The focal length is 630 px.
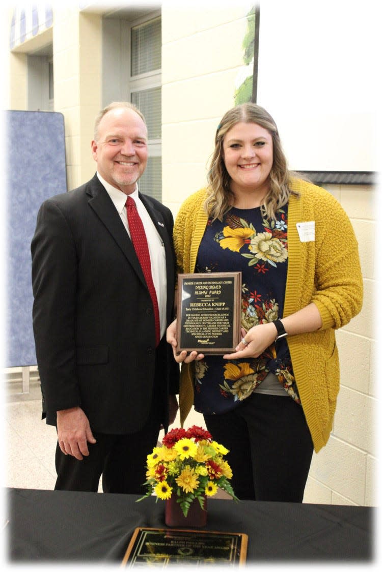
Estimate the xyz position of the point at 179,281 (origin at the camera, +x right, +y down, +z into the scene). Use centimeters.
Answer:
(-4, -1, 195)

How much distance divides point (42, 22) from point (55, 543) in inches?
217

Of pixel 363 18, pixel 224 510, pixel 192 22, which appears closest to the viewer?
pixel 224 510

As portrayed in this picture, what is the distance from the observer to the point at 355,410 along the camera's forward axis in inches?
95.2

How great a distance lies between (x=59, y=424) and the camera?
197 centimetres

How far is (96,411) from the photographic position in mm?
1988

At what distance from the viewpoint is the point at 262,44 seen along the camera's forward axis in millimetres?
2750

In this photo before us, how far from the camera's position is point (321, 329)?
193 centimetres

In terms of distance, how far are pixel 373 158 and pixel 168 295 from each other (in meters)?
0.86

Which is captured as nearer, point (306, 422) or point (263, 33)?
point (306, 422)

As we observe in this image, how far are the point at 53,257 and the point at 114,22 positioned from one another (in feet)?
12.0

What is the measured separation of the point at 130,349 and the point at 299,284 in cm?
56

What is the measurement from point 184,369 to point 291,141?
1118mm

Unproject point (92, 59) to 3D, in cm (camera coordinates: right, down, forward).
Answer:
(-77, -179, 498)

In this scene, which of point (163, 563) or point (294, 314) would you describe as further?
point (294, 314)

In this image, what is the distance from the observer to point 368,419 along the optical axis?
2359 mm

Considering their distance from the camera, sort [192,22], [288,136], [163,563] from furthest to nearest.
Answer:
[192,22]
[288,136]
[163,563]

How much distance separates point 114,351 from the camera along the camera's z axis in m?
1.97

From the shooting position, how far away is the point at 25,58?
7.12m

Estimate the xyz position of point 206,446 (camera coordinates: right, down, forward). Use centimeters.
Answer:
(3, 35, 139)

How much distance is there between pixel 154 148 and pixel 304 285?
289 centimetres

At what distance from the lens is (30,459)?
369 centimetres

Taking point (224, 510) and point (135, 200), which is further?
point (135, 200)
